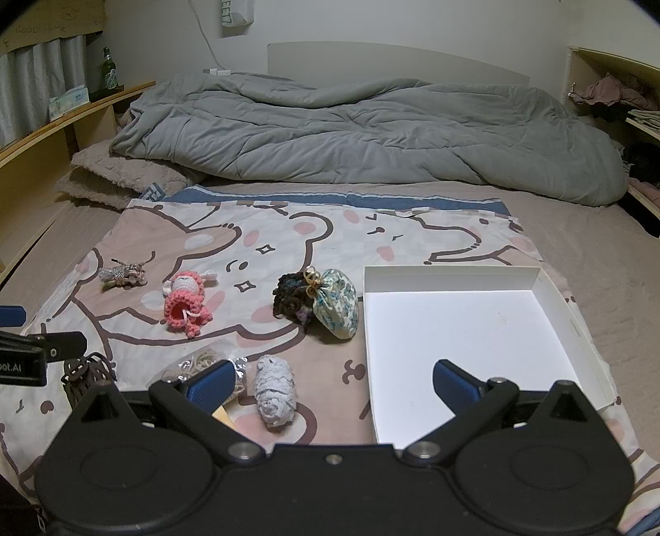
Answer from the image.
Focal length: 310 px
depth at the spot at (136, 362) = 365 millimetres.
shallow white cardboard tray in view = Yes.
shallower of the spot at (316, 416) and the spot at (77, 292) = The spot at (316, 416).
